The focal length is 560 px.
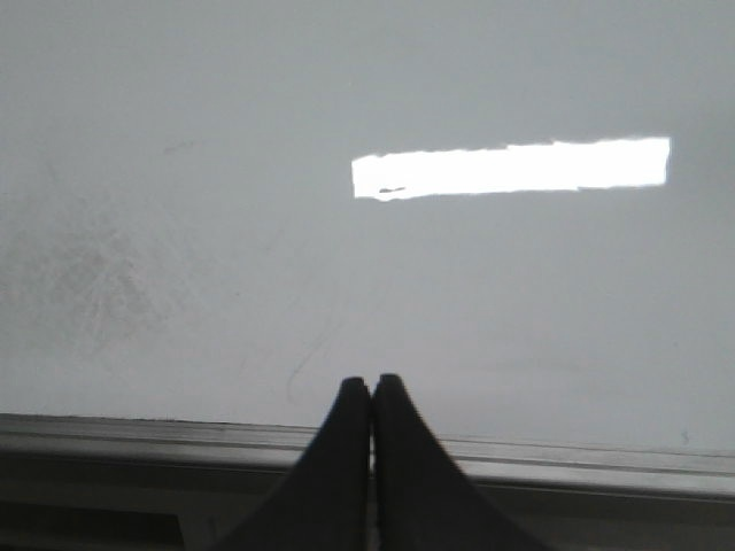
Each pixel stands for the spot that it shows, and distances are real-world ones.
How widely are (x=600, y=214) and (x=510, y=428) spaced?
0.12 meters

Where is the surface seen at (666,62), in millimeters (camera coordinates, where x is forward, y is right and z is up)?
(308, 160, 109)

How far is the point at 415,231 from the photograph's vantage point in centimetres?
30.3

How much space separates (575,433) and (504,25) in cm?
23.0

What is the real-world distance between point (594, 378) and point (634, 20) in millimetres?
203

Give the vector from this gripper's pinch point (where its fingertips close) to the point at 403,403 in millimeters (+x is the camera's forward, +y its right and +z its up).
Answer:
(-17, 5, 7)

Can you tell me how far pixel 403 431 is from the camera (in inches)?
3.55

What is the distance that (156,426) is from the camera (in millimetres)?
292

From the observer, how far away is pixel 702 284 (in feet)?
0.88

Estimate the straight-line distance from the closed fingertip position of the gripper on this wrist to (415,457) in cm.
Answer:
3.5

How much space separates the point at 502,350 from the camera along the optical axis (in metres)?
0.28

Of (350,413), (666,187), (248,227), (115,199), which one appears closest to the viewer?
(350,413)

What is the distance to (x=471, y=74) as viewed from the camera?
0.33 m

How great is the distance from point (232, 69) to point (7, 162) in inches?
6.22

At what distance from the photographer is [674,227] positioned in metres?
0.28

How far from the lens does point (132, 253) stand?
0.33 metres

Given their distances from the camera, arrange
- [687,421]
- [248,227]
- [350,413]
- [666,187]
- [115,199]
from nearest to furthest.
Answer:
[350,413], [687,421], [666,187], [248,227], [115,199]

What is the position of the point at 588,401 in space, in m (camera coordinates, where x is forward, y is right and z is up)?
(0.261, 0.100, -0.063)

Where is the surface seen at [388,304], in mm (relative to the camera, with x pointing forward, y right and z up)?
(293, 9, -22)

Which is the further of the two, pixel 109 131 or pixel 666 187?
pixel 109 131

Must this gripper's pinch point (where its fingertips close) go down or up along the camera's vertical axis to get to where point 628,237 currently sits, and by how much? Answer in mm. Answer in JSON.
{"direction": "up", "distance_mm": 45}

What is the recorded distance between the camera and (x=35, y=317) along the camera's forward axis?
32.8cm

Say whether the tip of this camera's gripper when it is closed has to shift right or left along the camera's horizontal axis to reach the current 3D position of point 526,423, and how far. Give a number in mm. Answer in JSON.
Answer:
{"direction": "right", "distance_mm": 71}

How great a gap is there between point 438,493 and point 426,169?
254 mm

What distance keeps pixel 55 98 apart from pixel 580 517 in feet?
1.29

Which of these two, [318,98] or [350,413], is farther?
[318,98]

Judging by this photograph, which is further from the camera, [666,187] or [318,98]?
[318,98]
